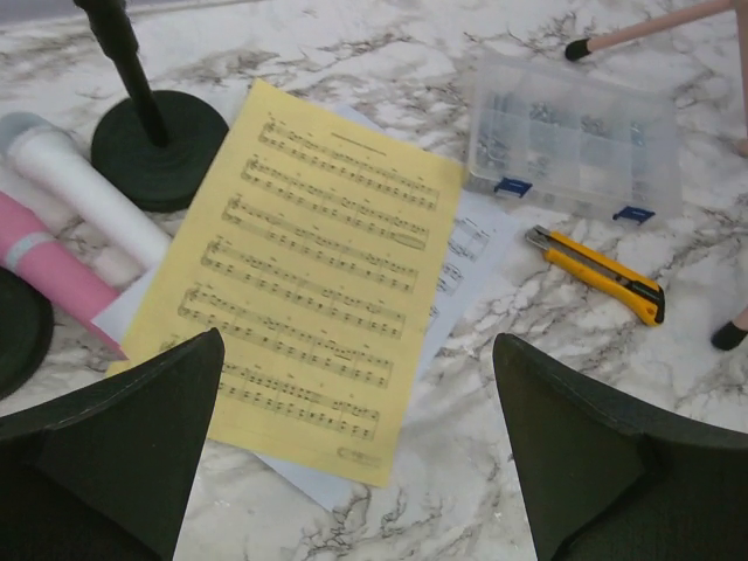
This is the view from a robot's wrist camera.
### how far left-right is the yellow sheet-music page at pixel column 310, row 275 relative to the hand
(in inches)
left: 1.9

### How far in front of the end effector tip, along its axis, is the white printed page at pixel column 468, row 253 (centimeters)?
20.8

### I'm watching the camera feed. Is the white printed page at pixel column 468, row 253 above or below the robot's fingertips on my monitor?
above

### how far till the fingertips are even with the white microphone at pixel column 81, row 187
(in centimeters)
19.5

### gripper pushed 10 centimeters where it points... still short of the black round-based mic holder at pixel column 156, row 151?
yes

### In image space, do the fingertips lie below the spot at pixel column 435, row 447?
no

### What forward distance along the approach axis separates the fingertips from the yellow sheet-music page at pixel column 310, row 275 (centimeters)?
16.6

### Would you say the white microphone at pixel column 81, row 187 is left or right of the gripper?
left

